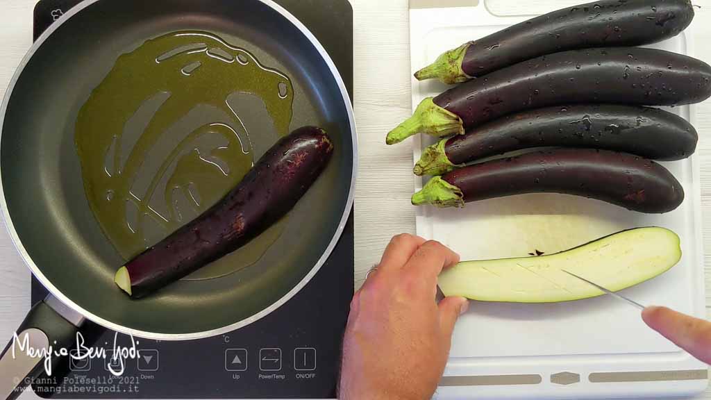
Operator: I need the actual distance from the oil puddle at x=179, y=138 to the green calyx at x=427, y=123, not the on-screen one. Measure in m. A rough figure will do.
Robot: Estimated: 0.22 m.
Operator: will need to grip the oil puddle at x=179, y=138, how wide is it
Measure in m. A rough figure will do.
Robot: 0.20 m wide.
Operator: Estimate how far from the lens the purple eggplant at x=568, y=132 is. Measure in m. A rough figure will do.
Robot: Approximately 0.44 m.
Operator: What gripper opening do I need for the pale eggplant flesh at x=581, y=261 (m)? A rough figure will do.
Robot: I'd say 0.04 m.
Operator: will need to grip the green calyx at x=427, y=123, how wide is it
Measure in m. A rough figure will do.
Robot: That'd be about 0.03 m.
Operator: Which one's longer overall, the green calyx at x=427, y=123 or the purple eggplant at x=568, y=132?
Robot: Larger one: the purple eggplant.
Operator: Before I go further, how long is the pale eggplant flesh at x=581, y=261 (m)? A rough figure will do.
Robot: My estimate is 0.20 m.
